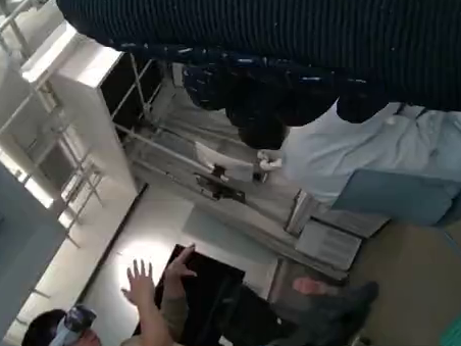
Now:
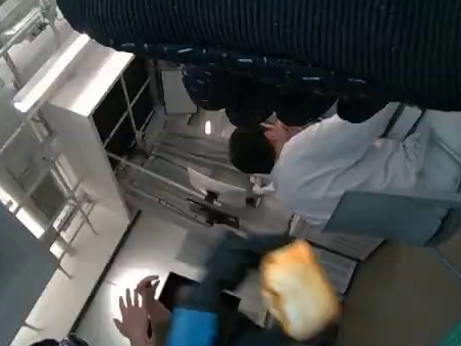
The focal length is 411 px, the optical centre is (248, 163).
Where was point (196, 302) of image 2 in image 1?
moved
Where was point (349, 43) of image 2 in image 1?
on the gripper
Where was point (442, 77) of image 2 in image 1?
on the gripper
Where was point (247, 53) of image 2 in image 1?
on the gripper
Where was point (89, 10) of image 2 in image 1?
on the gripper
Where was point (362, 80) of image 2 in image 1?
on the gripper
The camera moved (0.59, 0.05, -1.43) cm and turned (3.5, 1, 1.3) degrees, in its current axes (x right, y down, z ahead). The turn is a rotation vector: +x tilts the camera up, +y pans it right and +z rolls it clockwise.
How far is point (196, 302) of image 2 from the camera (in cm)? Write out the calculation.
In image 1: it moved, so can't triangulate
Depth: about 30.0 cm
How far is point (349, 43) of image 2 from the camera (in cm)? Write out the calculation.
In image 1: it moves with the camera, so can't triangulate
Depth: about 8.1 cm
